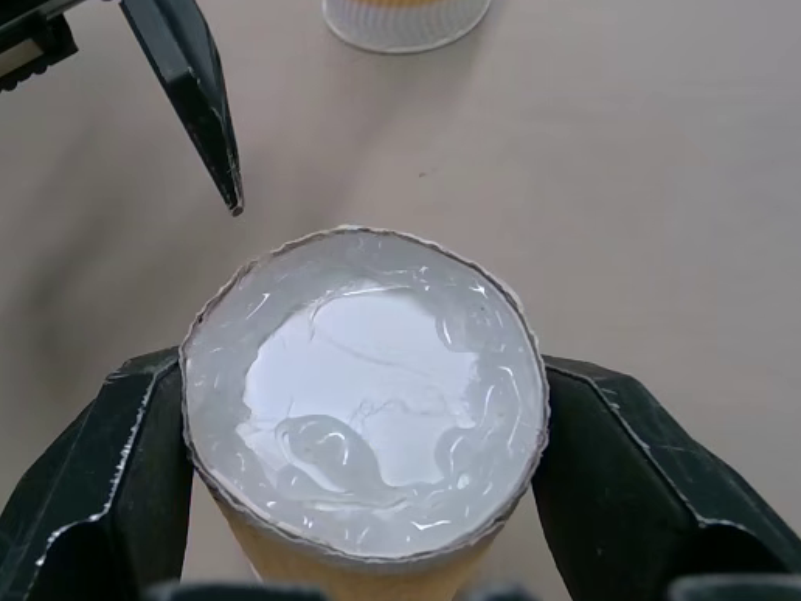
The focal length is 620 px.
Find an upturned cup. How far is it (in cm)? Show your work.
Pixel: (367, 395)
Endpoints: (201, 312), (510, 513)
Span in pixels = sqrt((510 - 201)**2 + (513 - 312)**2) = 369 px
True span ~ 5.3 cm
Distance = focal length * true span / span in pixels = 620 * 5.3 / 369 = 8.9 cm
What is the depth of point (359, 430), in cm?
8.6
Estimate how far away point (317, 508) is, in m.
0.080
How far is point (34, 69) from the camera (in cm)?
15.2
